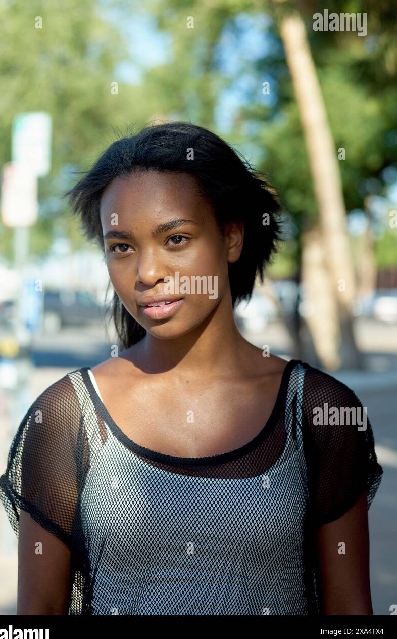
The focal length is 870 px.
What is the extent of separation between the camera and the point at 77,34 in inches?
571

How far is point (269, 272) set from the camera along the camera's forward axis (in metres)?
2.21

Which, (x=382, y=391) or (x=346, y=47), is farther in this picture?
(x=382, y=391)

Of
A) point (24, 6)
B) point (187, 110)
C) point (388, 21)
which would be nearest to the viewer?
point (388, 21)

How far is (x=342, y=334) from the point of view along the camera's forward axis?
15903 millimetres

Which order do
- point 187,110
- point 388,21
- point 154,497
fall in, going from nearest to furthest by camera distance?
point 154,497
point 388,21
point 187,110

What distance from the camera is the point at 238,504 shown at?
151cm

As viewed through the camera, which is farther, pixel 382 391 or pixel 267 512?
pixel 382 391

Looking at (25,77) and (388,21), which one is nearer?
(388,21)

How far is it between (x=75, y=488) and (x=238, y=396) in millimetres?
344

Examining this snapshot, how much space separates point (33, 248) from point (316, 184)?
5867mm

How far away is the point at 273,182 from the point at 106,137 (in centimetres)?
43

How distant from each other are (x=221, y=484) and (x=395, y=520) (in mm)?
5378

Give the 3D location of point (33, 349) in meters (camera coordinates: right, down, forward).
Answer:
(-4.46, 0.80, 23.39)

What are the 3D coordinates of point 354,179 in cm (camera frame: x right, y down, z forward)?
(326, -292, 1806)

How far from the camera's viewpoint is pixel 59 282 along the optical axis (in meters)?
56.3

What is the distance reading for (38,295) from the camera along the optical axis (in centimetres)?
713

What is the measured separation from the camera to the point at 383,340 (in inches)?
1181

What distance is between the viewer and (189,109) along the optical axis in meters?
17.7

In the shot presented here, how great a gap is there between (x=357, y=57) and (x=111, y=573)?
13.7 meters

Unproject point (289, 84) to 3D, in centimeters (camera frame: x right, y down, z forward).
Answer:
(183, -473, 1740)

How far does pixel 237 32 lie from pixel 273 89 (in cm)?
152

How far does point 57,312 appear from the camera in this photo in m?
31.9
